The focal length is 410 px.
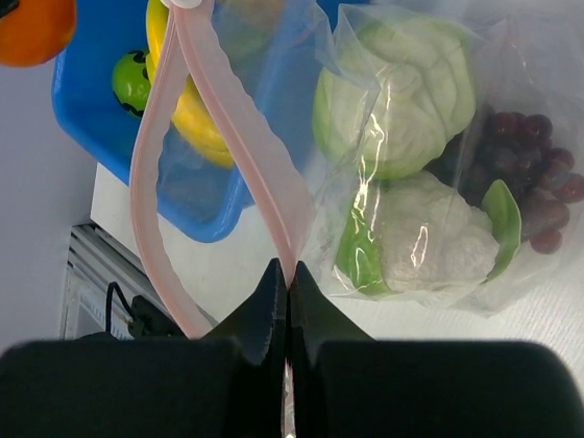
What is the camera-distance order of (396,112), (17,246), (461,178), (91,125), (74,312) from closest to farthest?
(396,112) < (461,178) < (91,125) < (17,246) < (74,312)

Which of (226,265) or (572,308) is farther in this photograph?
(226,265)

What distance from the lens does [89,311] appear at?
727mm

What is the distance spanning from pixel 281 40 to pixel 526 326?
0.28 m

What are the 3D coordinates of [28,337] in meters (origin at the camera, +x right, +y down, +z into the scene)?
(-0.490, 0.220, 0.754)

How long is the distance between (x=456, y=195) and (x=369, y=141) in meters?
0.06

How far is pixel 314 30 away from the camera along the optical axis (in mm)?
275

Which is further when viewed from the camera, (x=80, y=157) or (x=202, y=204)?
(x=80, y=157)

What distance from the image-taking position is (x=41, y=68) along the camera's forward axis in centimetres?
57.7

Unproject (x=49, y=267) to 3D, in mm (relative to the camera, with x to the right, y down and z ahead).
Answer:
(-435, 87, 728)

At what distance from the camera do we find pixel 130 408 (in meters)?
0.03

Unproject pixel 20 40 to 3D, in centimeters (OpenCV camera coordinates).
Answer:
(-15.1, -10.0, 22.4)

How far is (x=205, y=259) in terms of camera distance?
1.730ft

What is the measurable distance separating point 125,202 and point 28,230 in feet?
0.63

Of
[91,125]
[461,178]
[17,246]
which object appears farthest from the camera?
[17,246]

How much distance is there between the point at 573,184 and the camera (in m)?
0.28

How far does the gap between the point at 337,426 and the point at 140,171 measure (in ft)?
0.51

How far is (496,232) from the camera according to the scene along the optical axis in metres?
0.25

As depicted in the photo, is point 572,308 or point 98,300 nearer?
point 572,308

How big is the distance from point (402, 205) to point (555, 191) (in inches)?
4.92

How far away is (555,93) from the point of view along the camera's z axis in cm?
28.8

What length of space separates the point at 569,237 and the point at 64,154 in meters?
0.69

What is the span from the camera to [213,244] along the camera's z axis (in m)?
0.52
